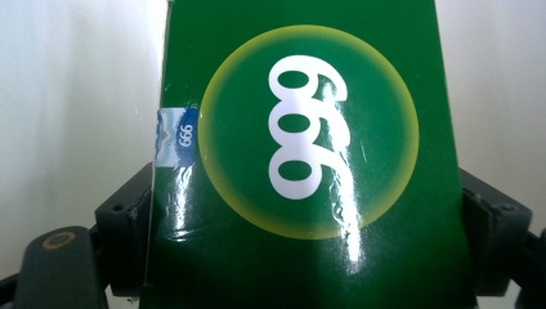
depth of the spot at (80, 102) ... 18.8 cm
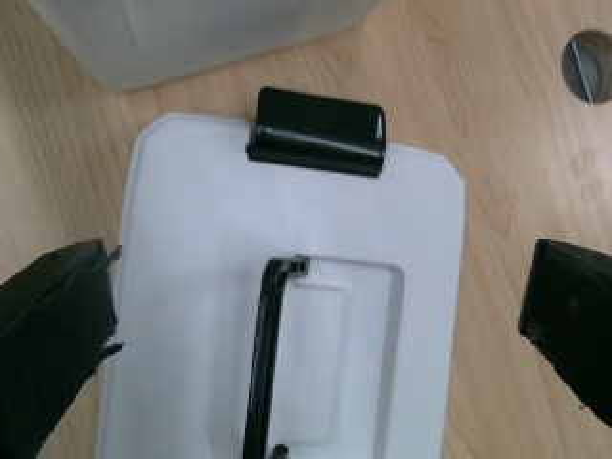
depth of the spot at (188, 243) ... 19.7 cm
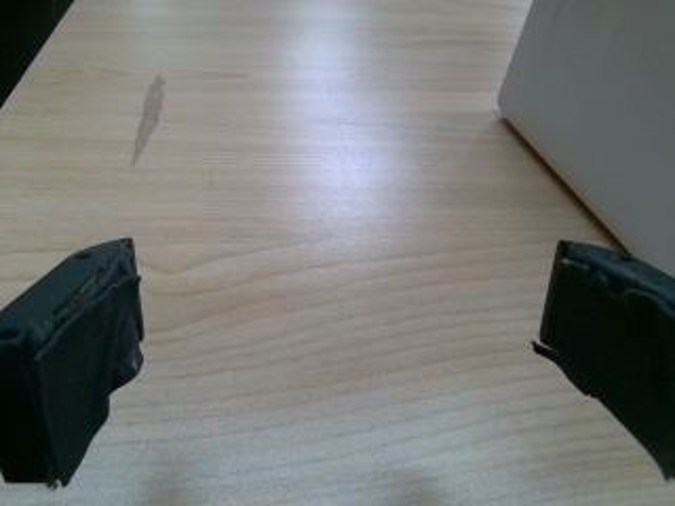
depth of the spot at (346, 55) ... 31.9 cm
